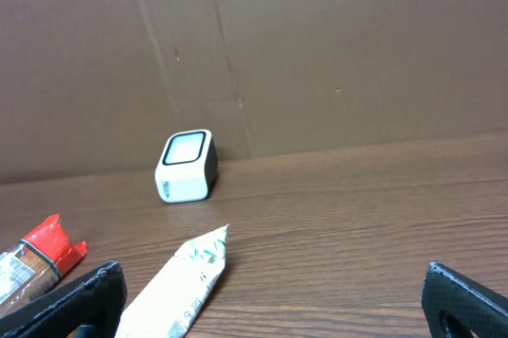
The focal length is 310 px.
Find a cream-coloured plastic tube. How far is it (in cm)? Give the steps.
Pixel: (159, 314)
Edge pixels: (159, 271), (200, 307)
Size in the image = √((200 − 159)² + (307 − 271)²) = 55 px
Actual size ≈ 5.4 cm
Depth = focal length × actual size ÷ size in the image = 310 × 5.4 ÷ 55 = 30.4 cm
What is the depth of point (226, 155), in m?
0.668
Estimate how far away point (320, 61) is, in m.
0.551
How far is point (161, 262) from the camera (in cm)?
39.6
